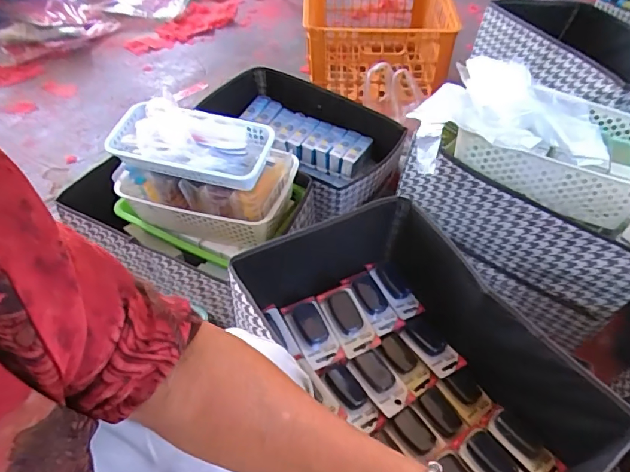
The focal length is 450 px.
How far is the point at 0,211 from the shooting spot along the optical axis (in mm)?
201

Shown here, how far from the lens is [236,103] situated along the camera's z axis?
1233mm

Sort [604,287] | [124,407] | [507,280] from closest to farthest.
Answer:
[124,407] → [604,287] → [507,280]

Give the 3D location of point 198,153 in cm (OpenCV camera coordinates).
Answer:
(-18.9, -13.5, 76.0)

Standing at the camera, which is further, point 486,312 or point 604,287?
point 604,287

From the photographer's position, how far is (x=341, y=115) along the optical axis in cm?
109.7

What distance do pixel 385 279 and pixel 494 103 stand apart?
31.7 cm

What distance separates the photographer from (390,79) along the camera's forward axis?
1.168m

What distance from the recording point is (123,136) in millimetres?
788

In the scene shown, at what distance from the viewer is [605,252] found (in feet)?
1.998

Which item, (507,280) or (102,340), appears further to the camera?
(507,280)

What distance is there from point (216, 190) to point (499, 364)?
519 millimetres

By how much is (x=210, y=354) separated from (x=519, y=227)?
533mm

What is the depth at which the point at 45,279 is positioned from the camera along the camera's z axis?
22.1 cm

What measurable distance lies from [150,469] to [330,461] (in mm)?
157

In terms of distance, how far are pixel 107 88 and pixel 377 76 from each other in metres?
0.829

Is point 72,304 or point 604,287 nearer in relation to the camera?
point 72,304

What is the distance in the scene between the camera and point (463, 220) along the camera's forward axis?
2.420 ft

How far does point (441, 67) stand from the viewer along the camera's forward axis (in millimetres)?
1208

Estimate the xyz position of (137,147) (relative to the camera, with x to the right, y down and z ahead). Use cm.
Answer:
(-29.3, -14.8, 77.6)

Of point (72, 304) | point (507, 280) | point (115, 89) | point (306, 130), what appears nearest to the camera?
point (72, 304)

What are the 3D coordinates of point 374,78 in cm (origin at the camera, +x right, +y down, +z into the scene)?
(16.9, -44.1, 125.3)

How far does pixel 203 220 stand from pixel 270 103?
46.7 centimetres
